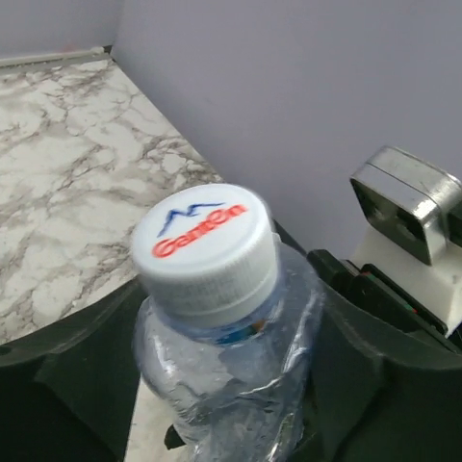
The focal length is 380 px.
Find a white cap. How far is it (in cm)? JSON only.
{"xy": [203, 245], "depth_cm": 8.0}
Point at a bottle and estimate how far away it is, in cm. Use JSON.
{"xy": [231, 313], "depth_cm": 8.7}
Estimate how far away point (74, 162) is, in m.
0.601
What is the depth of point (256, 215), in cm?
8.4
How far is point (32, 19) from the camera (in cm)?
63.3
